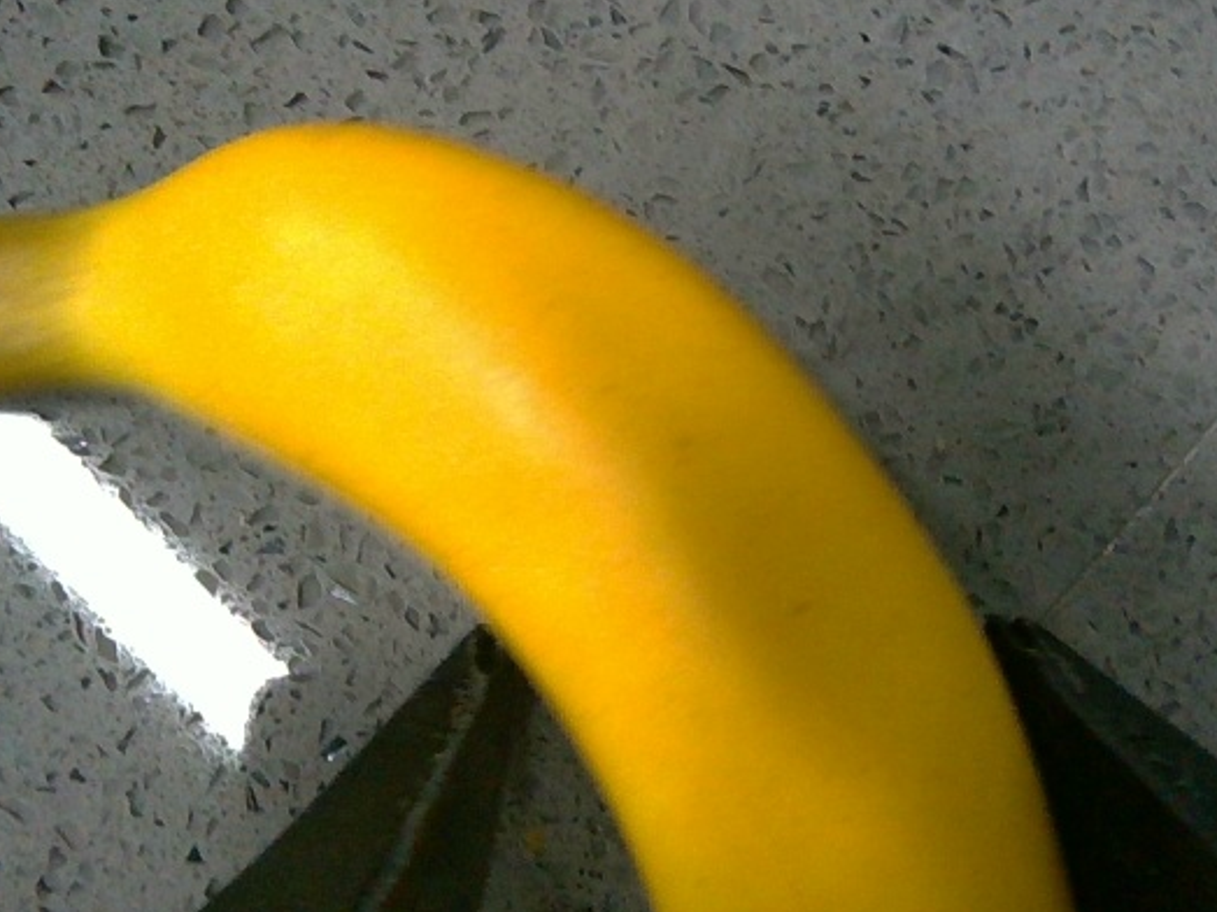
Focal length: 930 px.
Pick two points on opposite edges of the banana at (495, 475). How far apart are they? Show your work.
Real size ≈ 10.5 cm
Opposite edges: (126, 198), (1071, 908)
Size in the image = sqrt((1071 - 126)^2 + (908 - 198)^2) = 1182 px
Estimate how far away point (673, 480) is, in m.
0.07
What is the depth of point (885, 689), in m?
0.07
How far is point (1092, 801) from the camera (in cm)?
8.3
